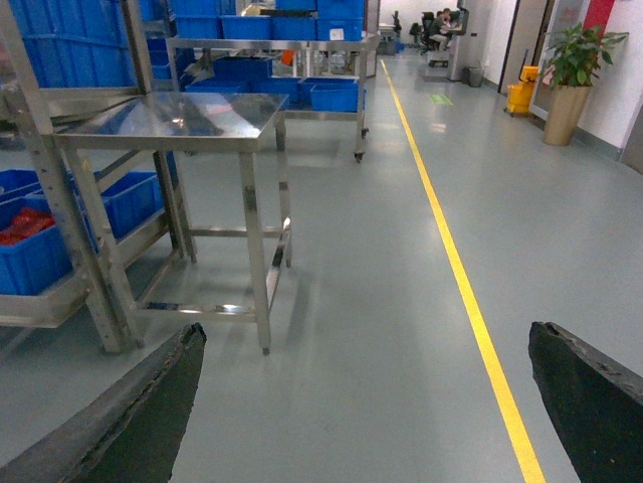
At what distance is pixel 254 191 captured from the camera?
1.109 metres

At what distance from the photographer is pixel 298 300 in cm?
173.6

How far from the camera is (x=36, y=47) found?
4.122 feet

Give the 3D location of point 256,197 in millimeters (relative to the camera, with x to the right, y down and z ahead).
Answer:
(-199, -144, 1126)

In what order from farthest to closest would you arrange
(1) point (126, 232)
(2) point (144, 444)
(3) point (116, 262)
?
(1) point (126, 232) → (3) point (116, 262) → (2) point (144, 444)

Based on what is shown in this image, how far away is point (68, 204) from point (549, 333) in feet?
4.298

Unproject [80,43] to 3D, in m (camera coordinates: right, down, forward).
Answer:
(-0.801, -0.667, 1.306)

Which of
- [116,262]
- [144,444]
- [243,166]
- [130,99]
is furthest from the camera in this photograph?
[130,99]

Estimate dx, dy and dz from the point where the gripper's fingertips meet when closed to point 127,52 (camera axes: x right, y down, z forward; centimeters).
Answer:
(-77.4, -77.1, 143.1)

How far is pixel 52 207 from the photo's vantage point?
1119mm

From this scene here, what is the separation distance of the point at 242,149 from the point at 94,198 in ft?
1.585

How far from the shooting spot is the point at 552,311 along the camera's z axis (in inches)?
66.53

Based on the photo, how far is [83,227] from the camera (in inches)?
47.44

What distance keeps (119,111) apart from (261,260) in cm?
67.6

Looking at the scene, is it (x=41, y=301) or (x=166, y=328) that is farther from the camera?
(x=166, y=328)

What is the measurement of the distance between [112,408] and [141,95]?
68.84 inches

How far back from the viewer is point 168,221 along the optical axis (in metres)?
1.859

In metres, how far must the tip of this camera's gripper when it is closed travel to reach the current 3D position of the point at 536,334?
0.044

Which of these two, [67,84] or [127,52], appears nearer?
[67,84]

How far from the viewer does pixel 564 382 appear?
8.9 cm

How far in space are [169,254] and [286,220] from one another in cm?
66.4

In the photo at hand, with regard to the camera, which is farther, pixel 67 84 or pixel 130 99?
pixel 130 99

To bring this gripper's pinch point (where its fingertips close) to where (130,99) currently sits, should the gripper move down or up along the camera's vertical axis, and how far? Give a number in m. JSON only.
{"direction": "up", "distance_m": 0.570}

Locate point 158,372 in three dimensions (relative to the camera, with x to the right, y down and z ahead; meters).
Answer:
(-0.033, 0.024, 0.078)

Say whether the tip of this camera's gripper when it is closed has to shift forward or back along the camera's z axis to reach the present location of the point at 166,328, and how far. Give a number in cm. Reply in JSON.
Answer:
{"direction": "forward", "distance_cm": 145.7}

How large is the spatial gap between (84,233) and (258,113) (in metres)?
0.642

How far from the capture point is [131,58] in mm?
1515
